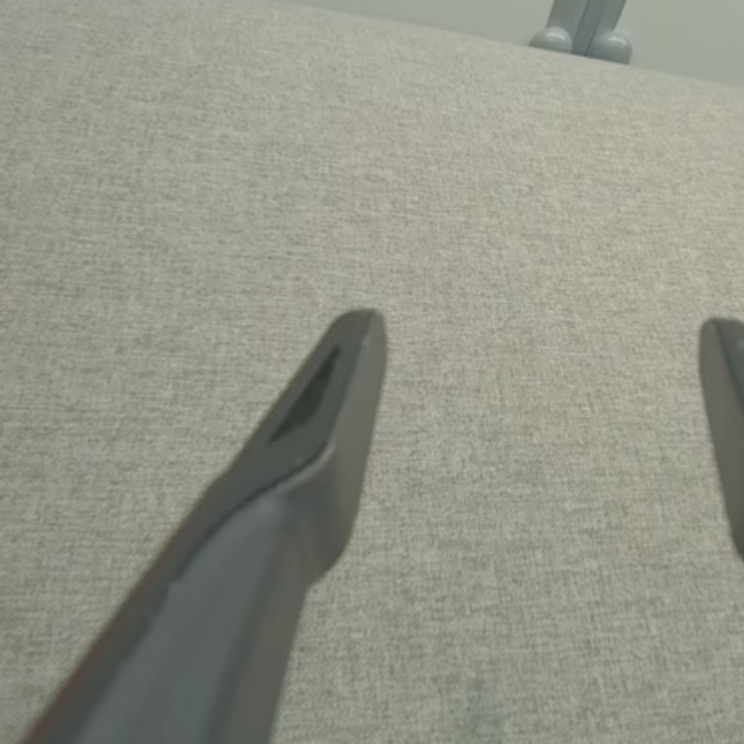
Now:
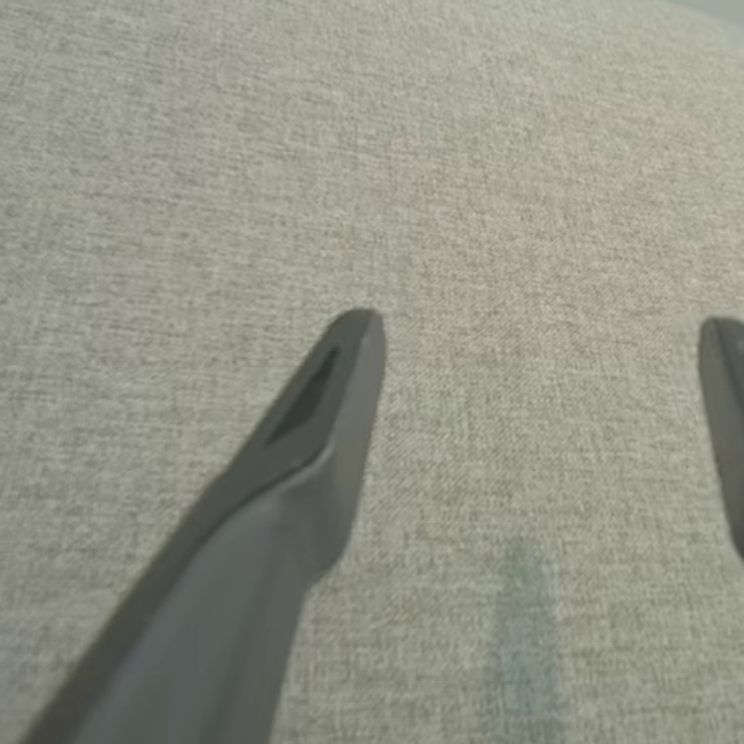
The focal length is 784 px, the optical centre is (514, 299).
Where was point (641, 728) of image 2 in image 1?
[629, 577]
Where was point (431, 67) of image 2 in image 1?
[453, 146]
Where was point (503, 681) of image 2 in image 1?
[533, 547]
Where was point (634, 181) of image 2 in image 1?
[613, 218]
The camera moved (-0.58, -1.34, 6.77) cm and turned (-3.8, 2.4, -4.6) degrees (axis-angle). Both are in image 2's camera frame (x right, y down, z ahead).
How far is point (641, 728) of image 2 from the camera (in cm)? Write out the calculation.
Same point in image 1: (629, 577)
Lens distortion: small
Corrected for the turn = (629, 577) rotated by (3.8, -2.4, 4.6) degrees = (574, 525)
Shift in y = 525 - 728 = -203 px
Pixels from centre = 525 - 299 = 226 px
Depth = (focal length * move down - pixels from centre * move ahead) / shift = (784 * (-1.34) - 226 * 6.77) / (-203) = (-1050.56 - 1530.02) / (-203) = -2580.58 / (-203) = 12.7 cm
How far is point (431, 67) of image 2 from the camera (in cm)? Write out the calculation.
Same point in image 1: (453, 146)
Lens distortion: small
Corrected for the turn = (453, 146) rotated by (3.8, -2.4, 4.6) degrees = (433, 85)
Shift in y = 85 - 67 = 18 px
Pixels from centre = 85 - 299 = -214 px
Depth = (focal length * move down - pixels from centre * move ahead) / shift = (784 * (-1.34) - (-214) * 6.77) / 18 = (-1050.56 - (-1448.78)) / 18 = 398.22 / 18 = 22.1 cm
